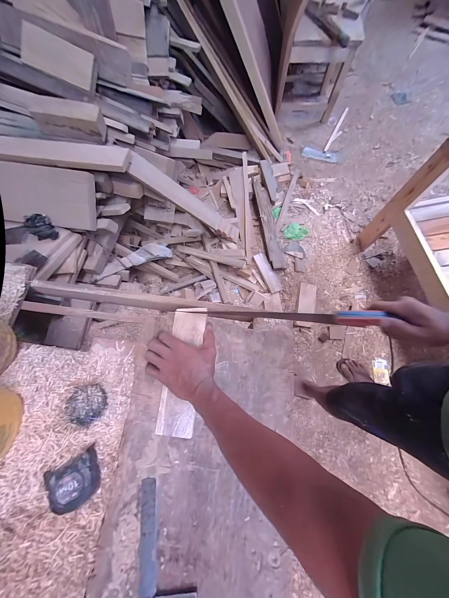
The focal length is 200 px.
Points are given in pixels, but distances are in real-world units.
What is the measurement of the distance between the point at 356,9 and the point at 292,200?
4.889 feet

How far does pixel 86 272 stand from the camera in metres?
0.864

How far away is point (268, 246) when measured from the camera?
3.953 ft

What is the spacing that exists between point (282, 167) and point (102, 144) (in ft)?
4.028

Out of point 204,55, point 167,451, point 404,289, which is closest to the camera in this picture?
point 167,451

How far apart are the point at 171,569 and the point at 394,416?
1.815 ft

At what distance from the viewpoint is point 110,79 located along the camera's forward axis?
0.770 meters

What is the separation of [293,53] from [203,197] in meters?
1.096

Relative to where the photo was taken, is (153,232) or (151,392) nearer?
(151,392)

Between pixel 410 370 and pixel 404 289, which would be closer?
pixel 410 370

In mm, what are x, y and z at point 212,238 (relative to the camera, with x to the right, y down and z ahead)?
(-76, -380, 1273)

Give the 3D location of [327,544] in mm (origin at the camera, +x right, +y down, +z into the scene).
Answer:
(80, 190, 156)

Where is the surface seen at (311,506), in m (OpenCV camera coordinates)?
(0.076, 0.181, 0.175)

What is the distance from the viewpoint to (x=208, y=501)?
0.380 meters

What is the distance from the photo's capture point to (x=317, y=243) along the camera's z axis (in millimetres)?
1332

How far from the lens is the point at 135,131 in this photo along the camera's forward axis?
2.639 feet

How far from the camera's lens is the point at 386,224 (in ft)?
3.586

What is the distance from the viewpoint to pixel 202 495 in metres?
0.382

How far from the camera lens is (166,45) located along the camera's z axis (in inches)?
33.00

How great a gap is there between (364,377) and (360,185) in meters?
1.424

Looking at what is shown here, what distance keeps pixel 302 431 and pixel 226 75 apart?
6.491 ft

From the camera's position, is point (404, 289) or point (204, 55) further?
point (404, 289)

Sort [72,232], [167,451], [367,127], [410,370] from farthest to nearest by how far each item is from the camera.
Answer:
[367,127] → [72,232] → [410,370] → [167,451]
